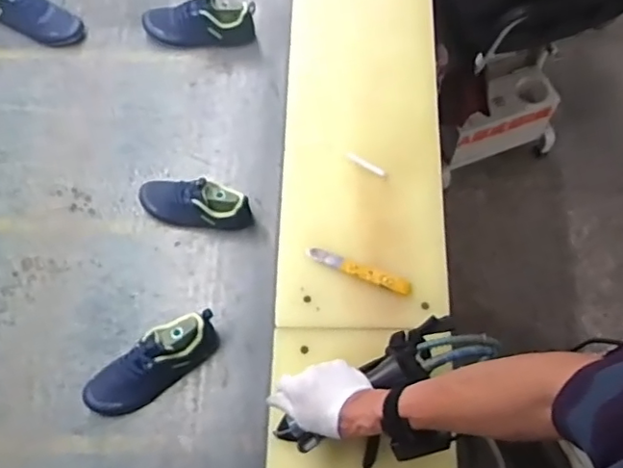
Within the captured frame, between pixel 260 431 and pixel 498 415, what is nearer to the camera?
pixel 498 415

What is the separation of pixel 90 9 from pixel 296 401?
0.931m

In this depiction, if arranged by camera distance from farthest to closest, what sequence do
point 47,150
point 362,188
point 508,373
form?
point 47,150 → point 362,188 → point 508,373

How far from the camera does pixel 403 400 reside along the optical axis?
0.609 meters

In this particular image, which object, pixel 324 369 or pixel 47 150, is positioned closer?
pixel 324 369

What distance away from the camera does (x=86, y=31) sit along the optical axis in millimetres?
1183

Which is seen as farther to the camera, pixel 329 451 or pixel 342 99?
pixel 342 99

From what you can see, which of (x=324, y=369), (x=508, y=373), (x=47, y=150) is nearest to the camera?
(x=508, y=373)

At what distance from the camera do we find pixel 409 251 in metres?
0.914

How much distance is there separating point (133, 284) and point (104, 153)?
26.5 cm

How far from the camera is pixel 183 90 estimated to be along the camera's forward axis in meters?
1.124

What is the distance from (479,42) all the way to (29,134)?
918mm

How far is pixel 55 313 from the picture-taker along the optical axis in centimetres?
94.5

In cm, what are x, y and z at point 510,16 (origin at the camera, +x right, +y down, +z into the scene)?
(39.4, -42.4, 112.7)

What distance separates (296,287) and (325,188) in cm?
18.2

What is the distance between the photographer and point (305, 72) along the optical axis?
100.3cm

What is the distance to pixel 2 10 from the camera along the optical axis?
115.1 cm

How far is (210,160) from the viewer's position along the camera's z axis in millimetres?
1057

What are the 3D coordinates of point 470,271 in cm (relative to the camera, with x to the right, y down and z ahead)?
(50.1, 11.8, 175.1)

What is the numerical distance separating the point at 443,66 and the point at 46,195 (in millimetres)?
940

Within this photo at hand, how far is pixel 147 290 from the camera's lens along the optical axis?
3.170 feet

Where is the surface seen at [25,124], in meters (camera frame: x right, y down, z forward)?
(-0.518, -0.196, 1.110)

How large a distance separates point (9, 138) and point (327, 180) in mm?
591
